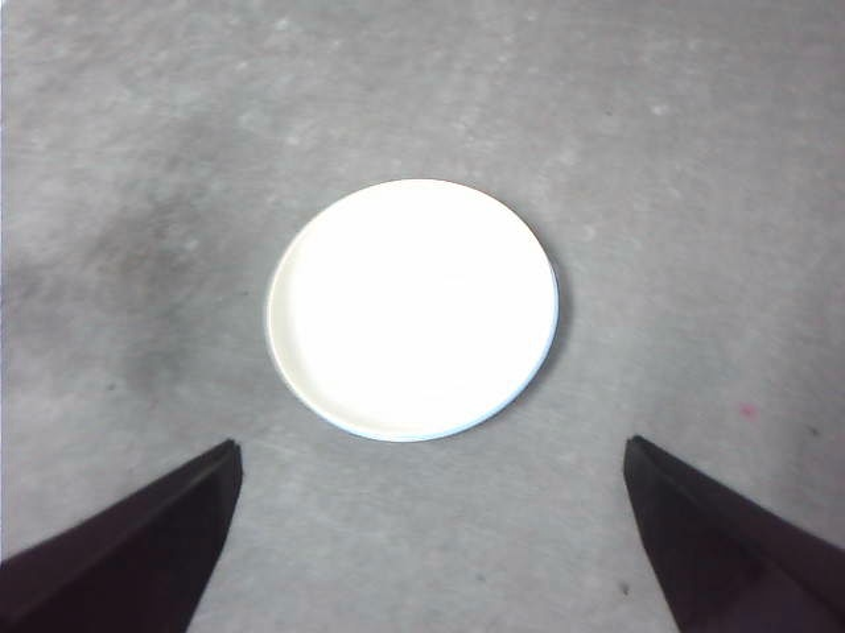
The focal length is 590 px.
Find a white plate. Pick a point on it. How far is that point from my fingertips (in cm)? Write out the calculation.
Where the fingertips would meet: at (437, 457), depth ≈ 12.3 cm
White plate: at (412, 297), depth ≈ 44.8 cm
Ahead = object depth - fingertip depth = 44.8 - 12.3 = 32.5 cm
Right of the fingertips ≈ -1.6 cm
Down from the fingertips ≈ -4.3 cm
Distance = √(ahead² + right² + down²) = √(32.5² + (-1.6)² + (-4.3)²) = 32.8 cm
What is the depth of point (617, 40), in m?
0.550
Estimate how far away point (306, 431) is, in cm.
41.6
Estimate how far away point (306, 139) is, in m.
0.557
